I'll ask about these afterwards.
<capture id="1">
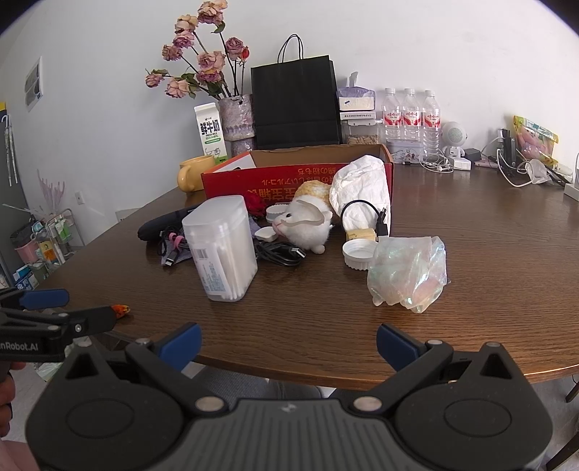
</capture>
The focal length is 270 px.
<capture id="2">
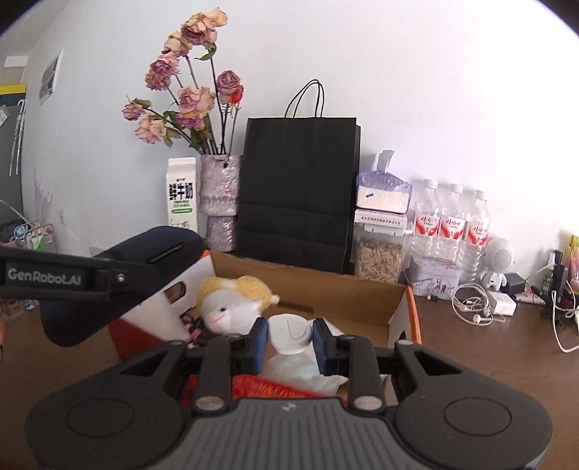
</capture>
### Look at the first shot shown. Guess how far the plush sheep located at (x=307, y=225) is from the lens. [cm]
28.6cm

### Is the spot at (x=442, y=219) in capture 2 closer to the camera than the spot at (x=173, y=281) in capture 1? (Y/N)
N

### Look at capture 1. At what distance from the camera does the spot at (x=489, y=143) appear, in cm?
68.2cm

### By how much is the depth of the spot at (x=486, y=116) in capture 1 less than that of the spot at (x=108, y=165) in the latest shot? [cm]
24.1cm

